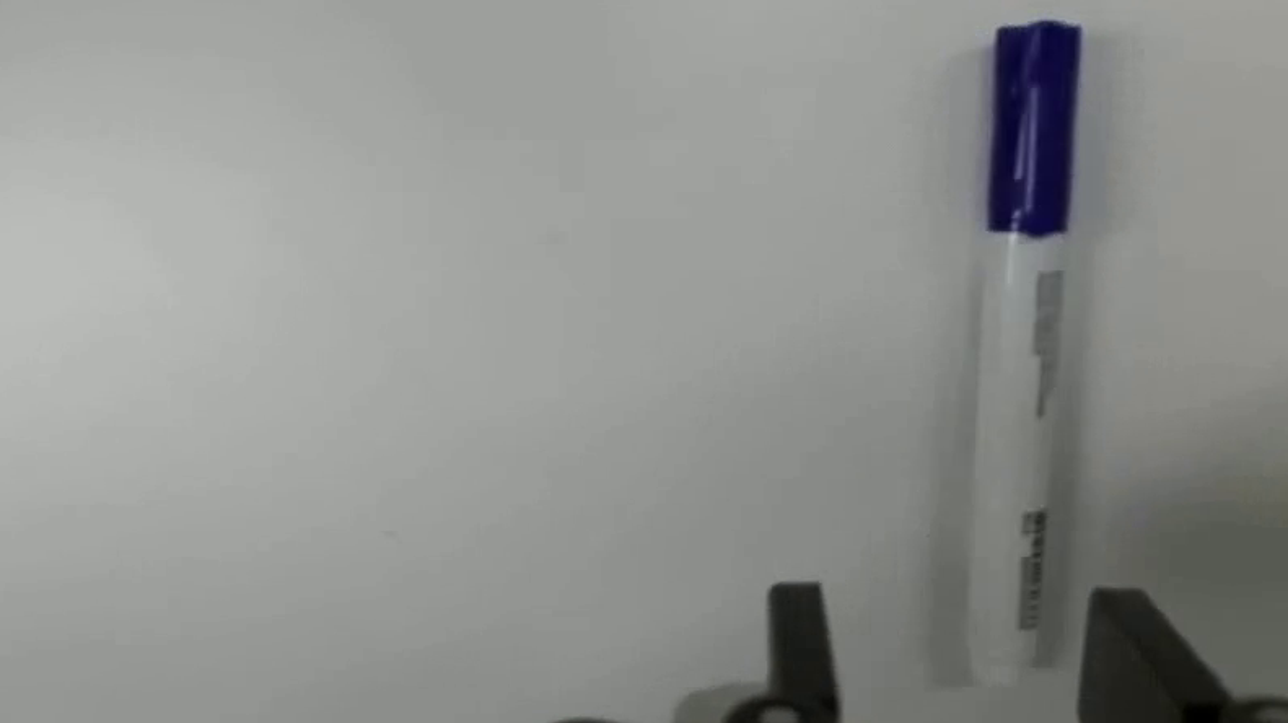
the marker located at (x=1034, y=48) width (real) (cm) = 1.6
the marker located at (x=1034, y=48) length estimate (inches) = 5.4
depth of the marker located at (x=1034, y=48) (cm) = 22.2
